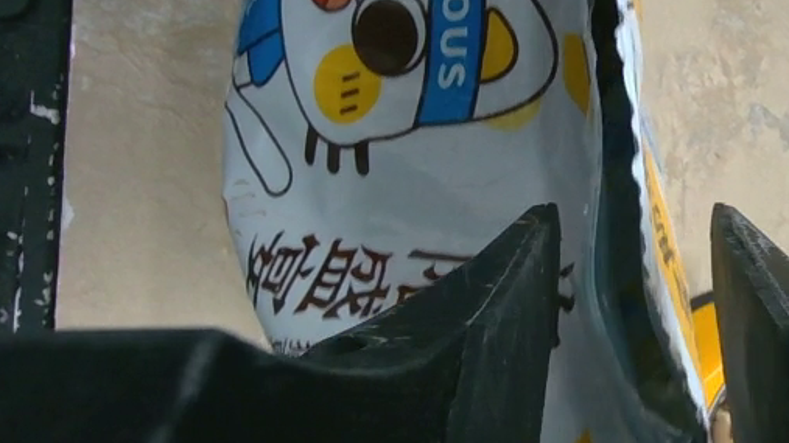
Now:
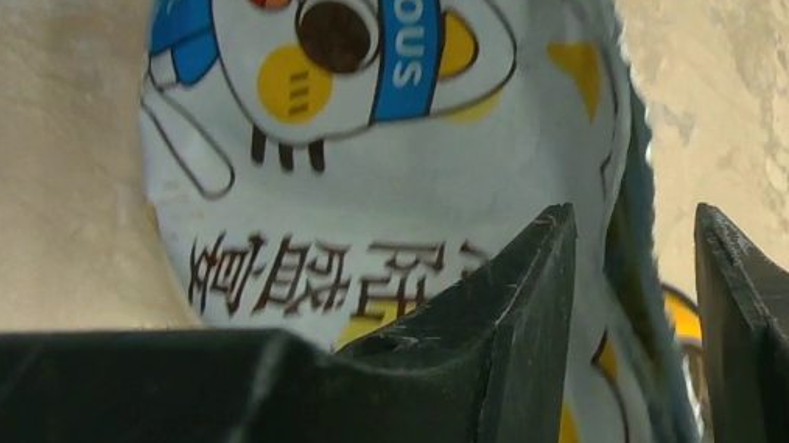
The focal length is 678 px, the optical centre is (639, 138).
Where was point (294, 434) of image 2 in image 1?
on the gripper
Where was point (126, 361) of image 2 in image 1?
on the gripper
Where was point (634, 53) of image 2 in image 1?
[731, 53]
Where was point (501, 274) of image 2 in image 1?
on the gripper
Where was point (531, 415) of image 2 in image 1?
on the gripper
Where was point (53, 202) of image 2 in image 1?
[183, 200]
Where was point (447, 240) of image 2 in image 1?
hidden
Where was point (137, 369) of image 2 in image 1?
on the gripper
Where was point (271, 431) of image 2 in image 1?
on the gripper
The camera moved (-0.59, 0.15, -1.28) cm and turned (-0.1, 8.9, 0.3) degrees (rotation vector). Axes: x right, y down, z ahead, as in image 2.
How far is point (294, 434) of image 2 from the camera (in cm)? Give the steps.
In image 1: it moves with the camera, so can't triangulate
Depth ≈ 3.7 cm
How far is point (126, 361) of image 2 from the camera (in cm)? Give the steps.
In image 1: it moves with the camera, so can't triangulate
Depth ≈ 3.3 cm
